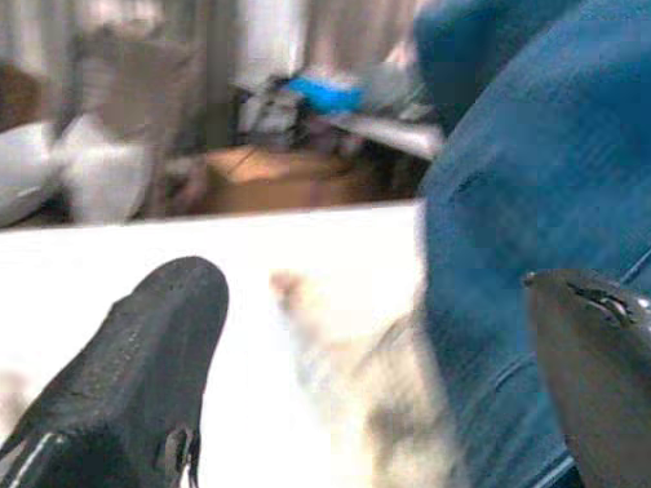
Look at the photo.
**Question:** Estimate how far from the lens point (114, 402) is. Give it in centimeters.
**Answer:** It's about 6.1 centimeters away.

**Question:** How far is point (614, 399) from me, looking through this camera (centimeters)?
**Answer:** 7.4 centimeters.

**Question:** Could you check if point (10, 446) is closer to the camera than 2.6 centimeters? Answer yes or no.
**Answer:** No

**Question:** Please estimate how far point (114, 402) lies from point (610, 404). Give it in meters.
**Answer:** About 0.067 meters, straight-line.

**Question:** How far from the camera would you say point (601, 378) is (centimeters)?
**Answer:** Depth: 7.7 centimeters.

